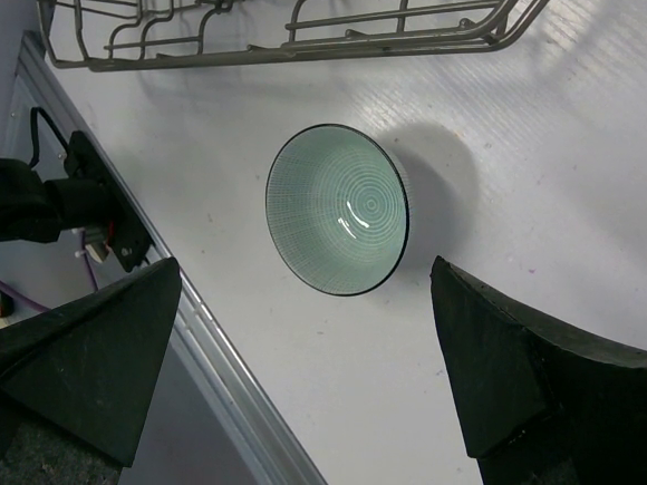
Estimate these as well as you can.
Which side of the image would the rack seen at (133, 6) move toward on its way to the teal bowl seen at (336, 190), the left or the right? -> right
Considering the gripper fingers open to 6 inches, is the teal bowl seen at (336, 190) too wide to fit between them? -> no
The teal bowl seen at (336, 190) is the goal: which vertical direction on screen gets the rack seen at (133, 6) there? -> down
